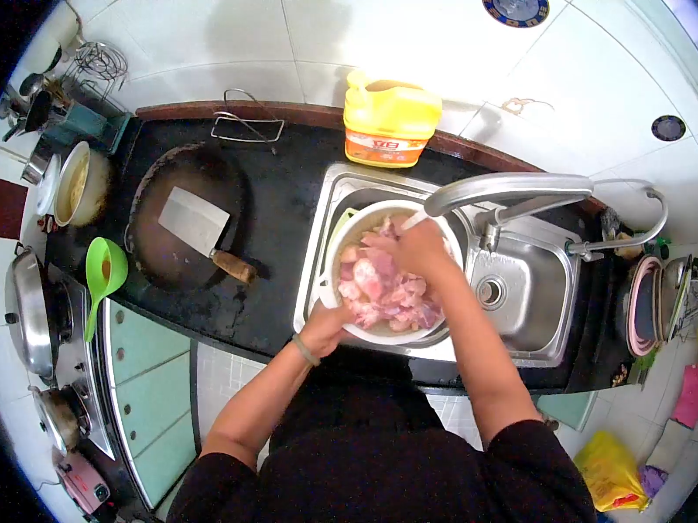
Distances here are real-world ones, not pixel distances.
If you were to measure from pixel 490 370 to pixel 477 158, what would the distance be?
17.57 inches

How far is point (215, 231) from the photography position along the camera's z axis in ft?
1.588

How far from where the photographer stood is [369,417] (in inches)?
22.35

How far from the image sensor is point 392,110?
1.132 feet

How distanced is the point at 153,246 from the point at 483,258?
869 millimetres

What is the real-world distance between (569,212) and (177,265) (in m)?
0.963

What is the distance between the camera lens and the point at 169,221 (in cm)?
49.6

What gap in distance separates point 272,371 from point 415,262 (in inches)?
10.08

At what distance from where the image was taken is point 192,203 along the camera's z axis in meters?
0.493

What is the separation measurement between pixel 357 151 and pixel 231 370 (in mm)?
1286

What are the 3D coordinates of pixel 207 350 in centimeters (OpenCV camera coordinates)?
(-77.4, 47.3, 124.4)

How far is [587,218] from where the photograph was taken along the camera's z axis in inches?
19.54

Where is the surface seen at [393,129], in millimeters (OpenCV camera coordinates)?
(65, -204, 373)

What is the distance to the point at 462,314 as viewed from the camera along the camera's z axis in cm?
31.4

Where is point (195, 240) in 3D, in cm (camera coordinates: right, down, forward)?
(-32.3, -4.3, 49.4)

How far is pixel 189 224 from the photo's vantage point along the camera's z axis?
1.620ft

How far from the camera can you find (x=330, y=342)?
0.384 metres
